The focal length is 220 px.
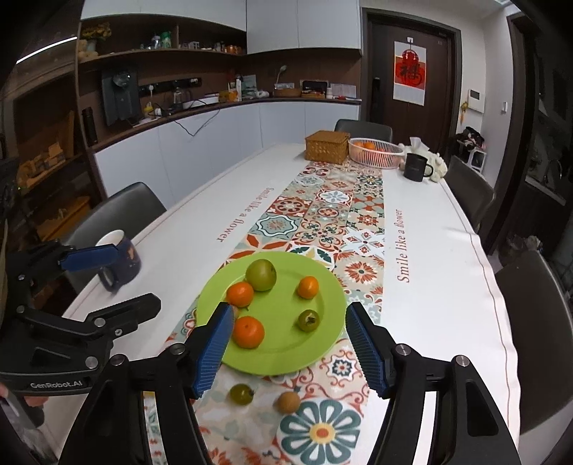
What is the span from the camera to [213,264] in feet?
1.32

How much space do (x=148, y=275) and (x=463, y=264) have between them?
0.67 meters

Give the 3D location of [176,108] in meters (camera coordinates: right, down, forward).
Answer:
(-0.805, -0.980, 1.197)

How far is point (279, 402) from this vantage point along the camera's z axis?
201 millimetres

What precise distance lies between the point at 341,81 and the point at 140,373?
2.25m

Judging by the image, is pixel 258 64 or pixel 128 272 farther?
pixel 258 64

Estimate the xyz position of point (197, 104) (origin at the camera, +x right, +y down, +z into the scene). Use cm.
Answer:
(-57.4, -88.8, 108.4)

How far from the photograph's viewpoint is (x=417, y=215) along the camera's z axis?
529 millimetres

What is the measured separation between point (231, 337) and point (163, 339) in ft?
0.37

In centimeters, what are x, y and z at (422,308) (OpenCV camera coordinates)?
(21.7, 10.3, 30.6)

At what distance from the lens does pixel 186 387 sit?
0.199 feet

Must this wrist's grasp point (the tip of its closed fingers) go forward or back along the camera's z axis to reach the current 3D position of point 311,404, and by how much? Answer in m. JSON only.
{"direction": "forward", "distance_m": 0.081}

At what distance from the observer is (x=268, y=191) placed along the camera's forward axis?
24.96 inches

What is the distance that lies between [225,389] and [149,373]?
0.676 ft

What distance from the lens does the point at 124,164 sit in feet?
2.52

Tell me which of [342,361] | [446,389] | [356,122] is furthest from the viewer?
[356,122]

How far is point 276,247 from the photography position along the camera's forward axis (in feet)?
1.42

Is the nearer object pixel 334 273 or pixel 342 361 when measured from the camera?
pixel 342 361

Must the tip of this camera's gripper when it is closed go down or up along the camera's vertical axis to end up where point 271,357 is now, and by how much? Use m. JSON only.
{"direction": "down", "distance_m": 0.100}

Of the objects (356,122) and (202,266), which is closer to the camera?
(202,266)

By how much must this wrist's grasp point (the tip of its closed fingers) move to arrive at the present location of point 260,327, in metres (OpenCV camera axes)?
(-0.038, 0.065, 0.133)

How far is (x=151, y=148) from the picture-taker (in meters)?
0.89

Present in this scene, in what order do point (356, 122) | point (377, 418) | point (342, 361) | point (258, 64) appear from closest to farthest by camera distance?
point (377, 418) < point (342, 361) < point (356, 122) < point (258, 64)

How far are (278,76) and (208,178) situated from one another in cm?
134.8

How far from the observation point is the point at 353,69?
4.831 ft

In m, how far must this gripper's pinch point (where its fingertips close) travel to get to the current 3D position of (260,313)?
0.20

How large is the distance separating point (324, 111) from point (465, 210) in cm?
148.3
